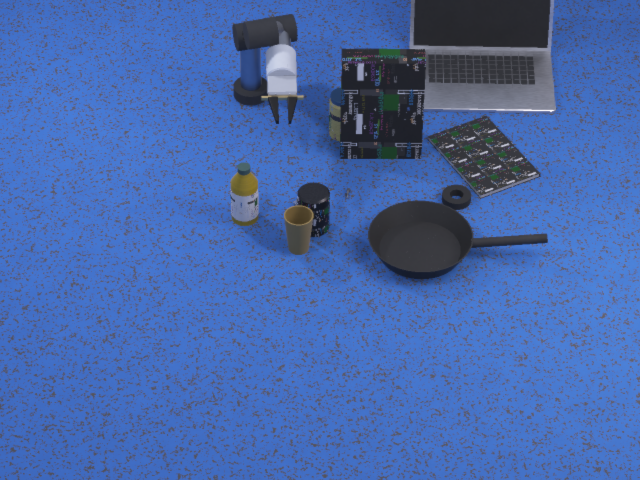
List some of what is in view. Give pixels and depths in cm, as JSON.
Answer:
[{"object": "cup", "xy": [298, 228], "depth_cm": 493.3}, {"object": "can", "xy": [318, 205], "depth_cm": 497.6}]

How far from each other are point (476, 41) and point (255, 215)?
0.84 meters

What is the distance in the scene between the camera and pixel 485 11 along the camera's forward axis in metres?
5.49

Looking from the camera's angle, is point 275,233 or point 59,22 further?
point 59,22

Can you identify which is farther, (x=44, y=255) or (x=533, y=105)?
(x=533, y=105)

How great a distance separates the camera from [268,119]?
535.4cm

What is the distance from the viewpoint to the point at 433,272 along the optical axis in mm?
4908

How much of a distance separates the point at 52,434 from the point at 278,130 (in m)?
1.09

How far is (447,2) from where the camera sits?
17.988 ft

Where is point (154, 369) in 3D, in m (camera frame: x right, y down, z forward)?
(-0.357, 0.279, 4.735)

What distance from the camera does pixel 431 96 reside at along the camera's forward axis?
540.4cm

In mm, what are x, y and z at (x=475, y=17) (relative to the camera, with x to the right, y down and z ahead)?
(389, -557, 5500)

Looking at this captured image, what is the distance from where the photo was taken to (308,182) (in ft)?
17.01

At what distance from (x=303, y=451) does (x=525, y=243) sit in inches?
30.15

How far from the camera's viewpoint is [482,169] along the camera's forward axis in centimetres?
520.6

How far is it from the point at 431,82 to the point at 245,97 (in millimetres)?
466

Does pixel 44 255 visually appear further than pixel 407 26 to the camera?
No

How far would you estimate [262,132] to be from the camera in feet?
17.45
